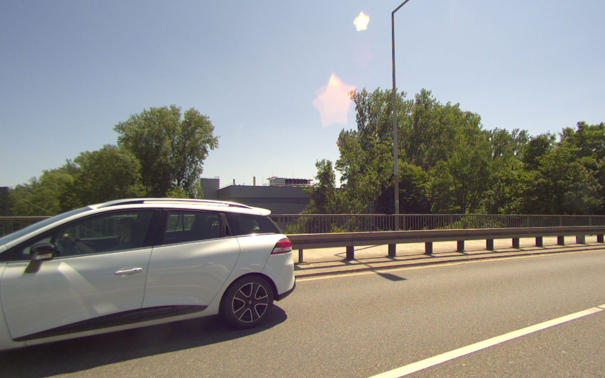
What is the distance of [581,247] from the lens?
11.4 m

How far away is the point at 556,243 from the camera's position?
11.7 m

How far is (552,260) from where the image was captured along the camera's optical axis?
869 centimetres

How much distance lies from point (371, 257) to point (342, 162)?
34.7 meters

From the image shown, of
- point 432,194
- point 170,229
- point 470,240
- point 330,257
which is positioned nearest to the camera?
point 170,229

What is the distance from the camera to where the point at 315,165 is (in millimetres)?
45927

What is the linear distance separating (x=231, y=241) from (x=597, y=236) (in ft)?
55.6

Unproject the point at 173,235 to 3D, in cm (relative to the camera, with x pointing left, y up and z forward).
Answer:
(144, -50, 403)

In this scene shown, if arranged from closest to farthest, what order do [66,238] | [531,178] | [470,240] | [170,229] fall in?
[66,238]
[170,229]
[470,240]
[531,178]

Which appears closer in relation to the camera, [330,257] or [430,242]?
[330,257]

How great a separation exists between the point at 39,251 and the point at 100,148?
82494 millimetres

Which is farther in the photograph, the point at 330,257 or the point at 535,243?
the point at 535,243

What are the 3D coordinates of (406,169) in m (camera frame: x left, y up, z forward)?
(-14.18, 2.54, 47.49)

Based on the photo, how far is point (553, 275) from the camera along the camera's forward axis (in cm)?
688

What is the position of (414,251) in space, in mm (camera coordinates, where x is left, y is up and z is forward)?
(-3092, -1651, 9498)

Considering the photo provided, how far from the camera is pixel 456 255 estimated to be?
29.8 ft

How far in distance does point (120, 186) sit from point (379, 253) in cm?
7946

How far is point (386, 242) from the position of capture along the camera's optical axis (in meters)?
9.02

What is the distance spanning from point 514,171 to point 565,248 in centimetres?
2289

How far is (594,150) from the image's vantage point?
28250mm

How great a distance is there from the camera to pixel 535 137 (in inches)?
1217

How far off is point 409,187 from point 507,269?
42541 millimetres

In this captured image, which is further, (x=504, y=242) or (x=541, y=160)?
(x=541, y=160)
